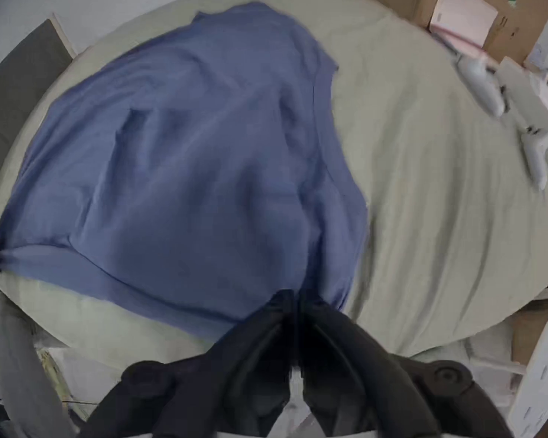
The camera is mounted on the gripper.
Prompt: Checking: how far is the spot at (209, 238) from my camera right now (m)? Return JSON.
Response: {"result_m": 0.151}

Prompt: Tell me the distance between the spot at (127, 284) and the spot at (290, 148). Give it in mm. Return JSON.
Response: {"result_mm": 176}

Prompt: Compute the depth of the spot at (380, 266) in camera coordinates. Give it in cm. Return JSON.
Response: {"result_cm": 12.9}

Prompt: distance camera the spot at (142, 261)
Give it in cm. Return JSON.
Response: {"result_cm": 14.5}

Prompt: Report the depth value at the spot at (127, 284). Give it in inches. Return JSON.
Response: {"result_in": 5.6}

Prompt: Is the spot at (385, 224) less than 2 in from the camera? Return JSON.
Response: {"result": false}

